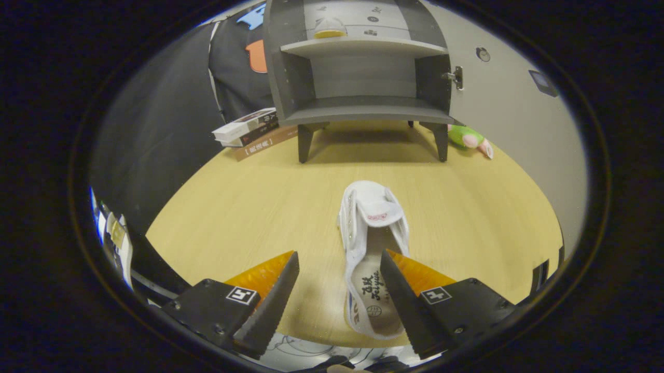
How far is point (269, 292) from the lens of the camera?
7.6cm

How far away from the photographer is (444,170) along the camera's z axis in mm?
333

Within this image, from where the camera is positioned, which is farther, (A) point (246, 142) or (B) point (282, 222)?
(A) point (246, 142)

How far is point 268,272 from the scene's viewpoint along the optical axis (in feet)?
0.333

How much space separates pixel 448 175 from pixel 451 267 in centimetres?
24.3

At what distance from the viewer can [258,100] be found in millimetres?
696

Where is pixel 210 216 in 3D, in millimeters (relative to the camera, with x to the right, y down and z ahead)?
(-258, 65, 265)

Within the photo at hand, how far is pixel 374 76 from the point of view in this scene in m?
0.426

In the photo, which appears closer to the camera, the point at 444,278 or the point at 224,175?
the point at 444,278

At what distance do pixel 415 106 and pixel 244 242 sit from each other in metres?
0.497

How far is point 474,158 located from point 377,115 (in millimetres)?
355

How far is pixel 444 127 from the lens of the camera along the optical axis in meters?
0.301

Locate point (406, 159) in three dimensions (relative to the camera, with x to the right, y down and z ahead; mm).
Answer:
(173, -83, 383)

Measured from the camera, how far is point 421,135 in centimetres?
50.6

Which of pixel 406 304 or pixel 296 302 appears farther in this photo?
pixel 296 302

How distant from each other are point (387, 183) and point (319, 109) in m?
0.253

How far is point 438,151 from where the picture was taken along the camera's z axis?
0.362 metres

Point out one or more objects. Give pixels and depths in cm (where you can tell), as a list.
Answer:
- small white shoe (372, 243)
- wooden table (249, 207): 28.4 cm
- grey shoe cabinet (363, 72): 42.0 cm
